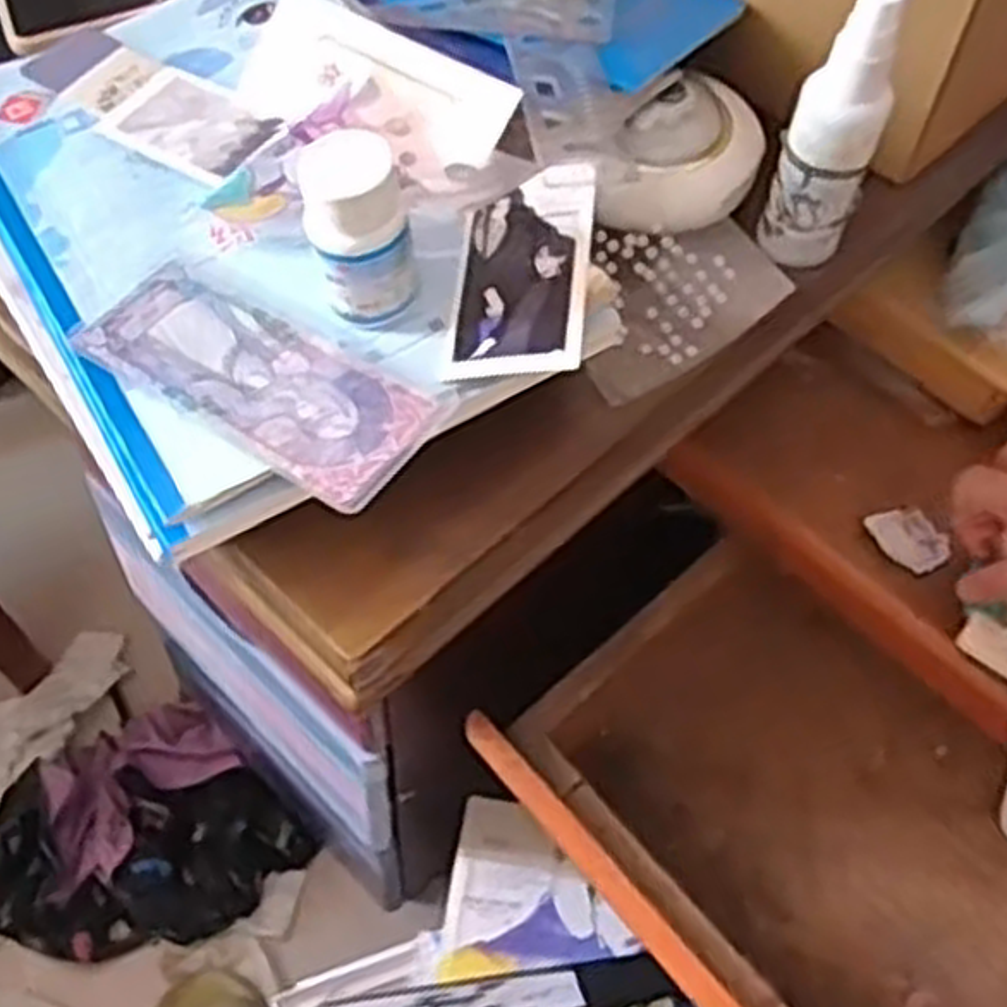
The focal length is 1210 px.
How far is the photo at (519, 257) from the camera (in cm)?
41.8
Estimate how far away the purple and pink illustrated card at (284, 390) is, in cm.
41.8
